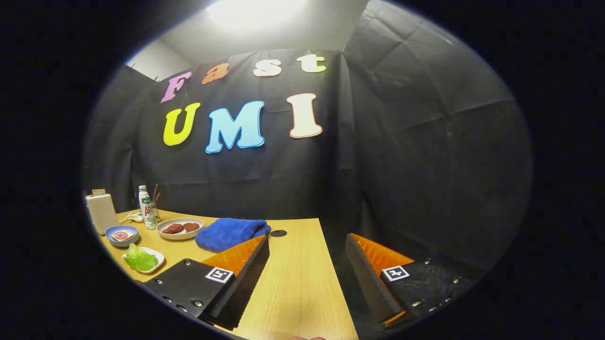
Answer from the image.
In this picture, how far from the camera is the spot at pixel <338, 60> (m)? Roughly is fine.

Maybe 0.69 meters.

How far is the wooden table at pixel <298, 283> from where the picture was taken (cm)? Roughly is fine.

22 centimeters, roughly.

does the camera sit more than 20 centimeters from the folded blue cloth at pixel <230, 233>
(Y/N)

Y

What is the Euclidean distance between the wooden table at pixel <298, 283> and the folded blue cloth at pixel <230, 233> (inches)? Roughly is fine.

My estimate is 9 inches.

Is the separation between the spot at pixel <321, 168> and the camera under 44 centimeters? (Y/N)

N

